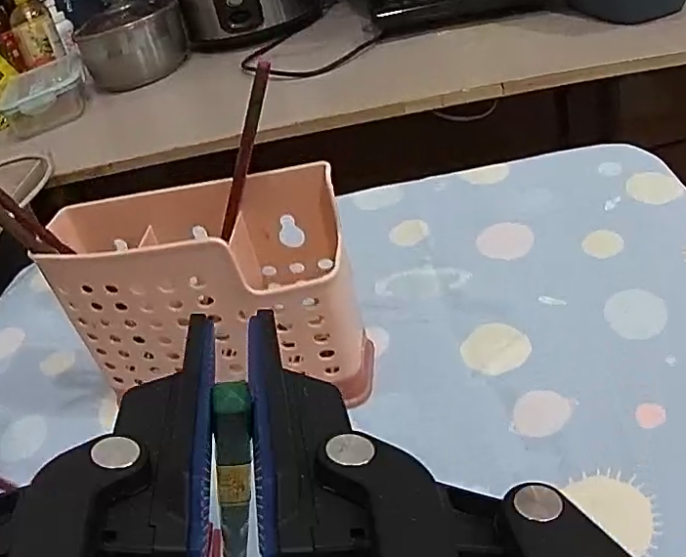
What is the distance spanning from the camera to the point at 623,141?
2.670 feet

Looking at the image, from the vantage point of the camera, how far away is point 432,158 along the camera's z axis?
0.814 metres

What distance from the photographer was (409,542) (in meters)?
0.068

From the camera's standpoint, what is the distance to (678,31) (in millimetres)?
657

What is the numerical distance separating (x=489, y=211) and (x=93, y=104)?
0.668 meters

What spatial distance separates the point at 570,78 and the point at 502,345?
0.384m

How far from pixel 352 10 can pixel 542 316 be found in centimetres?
75.2

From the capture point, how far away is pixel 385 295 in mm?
461

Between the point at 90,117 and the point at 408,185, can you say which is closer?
the point at 408,185

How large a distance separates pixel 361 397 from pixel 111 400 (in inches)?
7.44

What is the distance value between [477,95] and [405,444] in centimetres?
42.8

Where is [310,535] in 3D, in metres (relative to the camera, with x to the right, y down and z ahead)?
(-0.003, 0.033, 0.072)

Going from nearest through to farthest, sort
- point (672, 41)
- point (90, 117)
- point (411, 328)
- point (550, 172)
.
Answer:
point (411, 328), point (550, 172), point (672, 41), point (90, 117)

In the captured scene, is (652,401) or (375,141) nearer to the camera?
(652,401)

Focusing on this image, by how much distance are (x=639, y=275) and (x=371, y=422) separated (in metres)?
0.220

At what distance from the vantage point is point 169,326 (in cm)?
34.9

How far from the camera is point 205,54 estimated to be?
0.949m

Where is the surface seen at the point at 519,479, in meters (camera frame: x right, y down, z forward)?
(0.101, 0.114, 0.318)

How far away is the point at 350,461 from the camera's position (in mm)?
81

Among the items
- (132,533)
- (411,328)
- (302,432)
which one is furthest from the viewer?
(411,328)

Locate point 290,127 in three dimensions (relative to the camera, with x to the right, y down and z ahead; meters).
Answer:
(-0.057, -0.168, 0.662)

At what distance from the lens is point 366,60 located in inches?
30.09
